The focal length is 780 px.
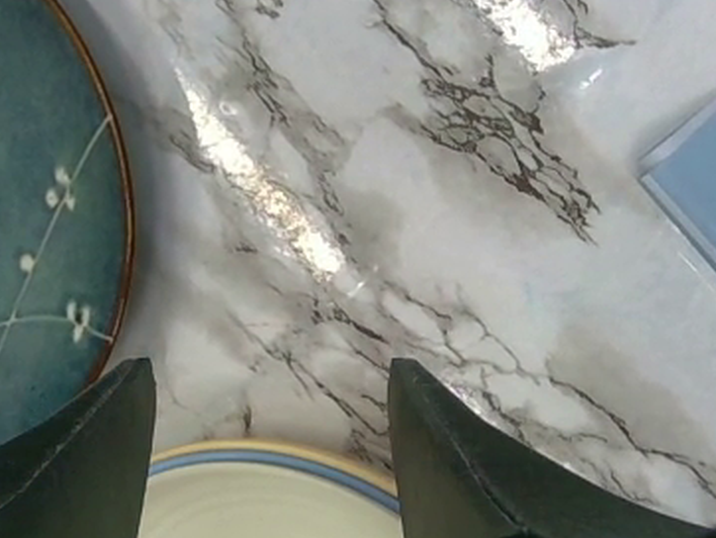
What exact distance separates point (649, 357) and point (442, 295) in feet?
0.216

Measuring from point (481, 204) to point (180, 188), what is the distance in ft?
0.350

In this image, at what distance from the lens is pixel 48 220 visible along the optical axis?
0.928ft

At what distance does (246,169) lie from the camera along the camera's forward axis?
0.882 feet

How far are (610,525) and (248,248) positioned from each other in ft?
0.702

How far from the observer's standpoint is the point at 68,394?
27.6 centimetres

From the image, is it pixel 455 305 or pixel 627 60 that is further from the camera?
pixel 455 305

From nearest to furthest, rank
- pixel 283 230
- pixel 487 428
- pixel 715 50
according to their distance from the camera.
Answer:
1. pixel 487 428
2. pixel 715 50
3. pixel 283 230

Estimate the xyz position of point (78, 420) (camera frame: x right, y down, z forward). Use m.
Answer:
(-0.040, 0.021, 0.107)

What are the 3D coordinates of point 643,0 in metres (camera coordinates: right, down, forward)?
(0.081, -0.076, 0.227)

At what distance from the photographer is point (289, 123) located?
0.858ft

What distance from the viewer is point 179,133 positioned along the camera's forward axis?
0.273 metres

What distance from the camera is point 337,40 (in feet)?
0.827

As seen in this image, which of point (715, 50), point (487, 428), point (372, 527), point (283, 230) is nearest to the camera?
point (487, 428)

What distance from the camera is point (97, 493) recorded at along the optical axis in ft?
0.349

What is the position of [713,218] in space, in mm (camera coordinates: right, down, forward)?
(100, -14, 227)

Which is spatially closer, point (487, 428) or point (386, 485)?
point (487, 428)

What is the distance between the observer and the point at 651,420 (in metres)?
0.247

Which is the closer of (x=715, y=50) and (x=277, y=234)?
(x=715, y=50)

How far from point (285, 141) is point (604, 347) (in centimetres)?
12.2

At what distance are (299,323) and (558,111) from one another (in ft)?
0.362

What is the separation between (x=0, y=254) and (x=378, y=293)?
15.0cm

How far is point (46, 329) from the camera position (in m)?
0.287
